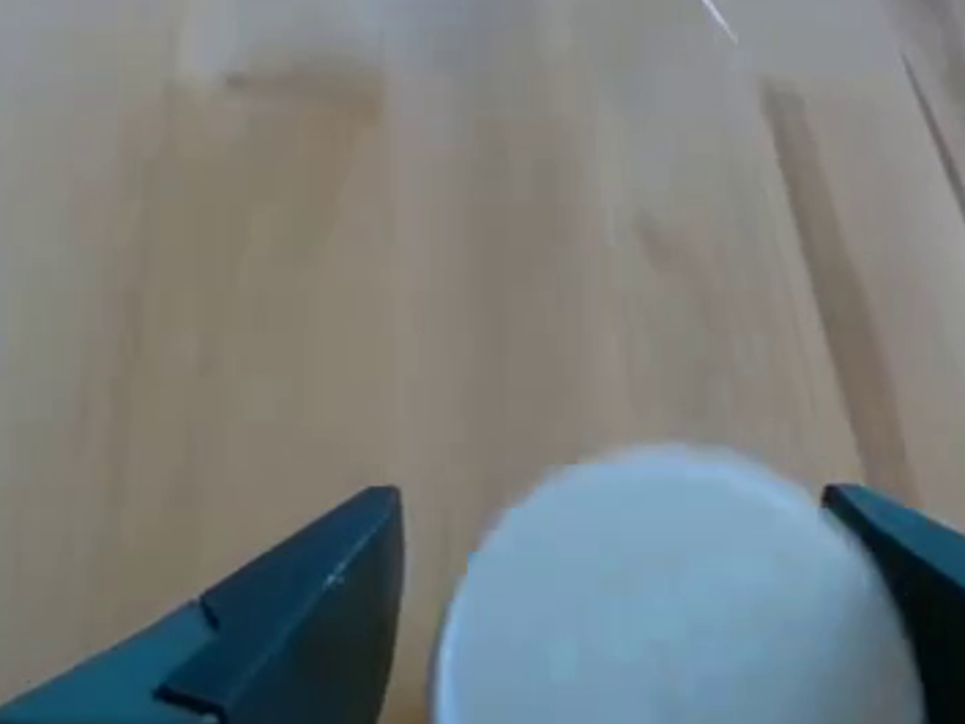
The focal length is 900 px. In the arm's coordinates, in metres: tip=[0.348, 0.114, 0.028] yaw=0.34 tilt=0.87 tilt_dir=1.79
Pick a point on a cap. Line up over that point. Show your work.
Cap: at (665, 648)
Spot straight below the gripper: (639, 543)
Offset right in the image ≈ -0.004 m
Offset up in the image ≈ -0.019 m
Image right, in the arm's axes = (cos(yaw), sin(yaw)) = (cos(0.34), sin(0.34)) = (0.943, 0.333)
Image up, in the arm's axes = (-sin(yaw), cos(yaw)) = (-0.333, 0.943)
Move = offset right * image right + offset up * image up = -0.004 * (0.943, 0.333) + (-0.019) * (-0.333, 0.943) = (0.003, -0.019) m
Target = tip + move = (0.348, 0.114) + (0.003, -0.019) = (0.351, 0.095) m
Distance to move = sqrt(0.003^2 + (-0.019)^2) = 0.019 m
Lined up already (within 0.02 m)? 0.019 < 0.02, so yes
